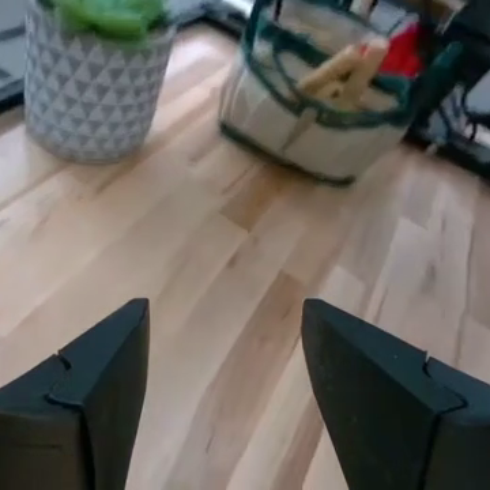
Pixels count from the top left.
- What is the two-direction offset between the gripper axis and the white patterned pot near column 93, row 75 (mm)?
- To line the gripper up with the white patterned pot near column 93, row 75 in its own frame, it should move 88 millimetres left and 66 millimetres up.
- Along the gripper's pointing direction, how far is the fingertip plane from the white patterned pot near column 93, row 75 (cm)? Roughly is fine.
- The gripper's remaining advance to be level with the white patterned pot near column 93, row 75 is 30 centimetres.
